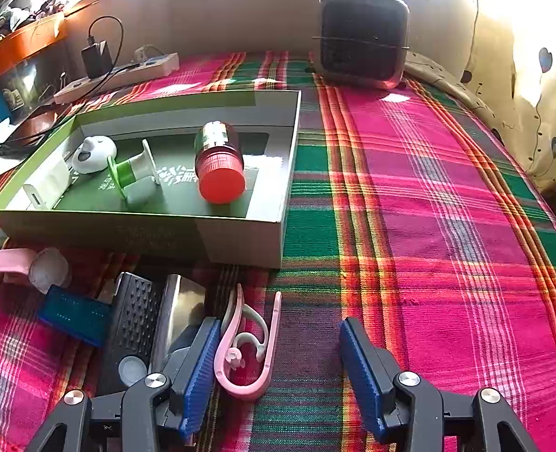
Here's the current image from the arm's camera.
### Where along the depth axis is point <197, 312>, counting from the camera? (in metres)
0.122 m

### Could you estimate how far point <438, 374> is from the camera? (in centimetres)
10.4 cm

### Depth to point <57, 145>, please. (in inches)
8.7 in

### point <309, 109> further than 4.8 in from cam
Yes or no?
yes

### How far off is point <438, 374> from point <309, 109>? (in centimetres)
25.9 cm

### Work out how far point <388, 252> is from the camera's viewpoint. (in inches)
6.0 in

